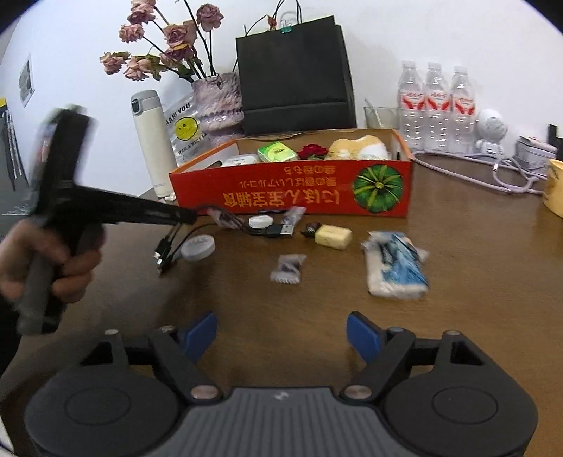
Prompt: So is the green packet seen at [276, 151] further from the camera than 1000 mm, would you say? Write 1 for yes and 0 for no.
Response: 0

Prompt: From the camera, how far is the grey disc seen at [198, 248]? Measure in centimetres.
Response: 28.2 cm.

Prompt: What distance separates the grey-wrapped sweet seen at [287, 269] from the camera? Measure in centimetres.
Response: 24.0 cm.

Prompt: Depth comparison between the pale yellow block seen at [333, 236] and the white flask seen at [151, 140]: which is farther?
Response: The white flask.

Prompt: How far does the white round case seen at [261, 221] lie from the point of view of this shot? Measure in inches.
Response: 11.9 in.

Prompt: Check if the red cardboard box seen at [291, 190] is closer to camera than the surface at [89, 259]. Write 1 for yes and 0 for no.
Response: 0

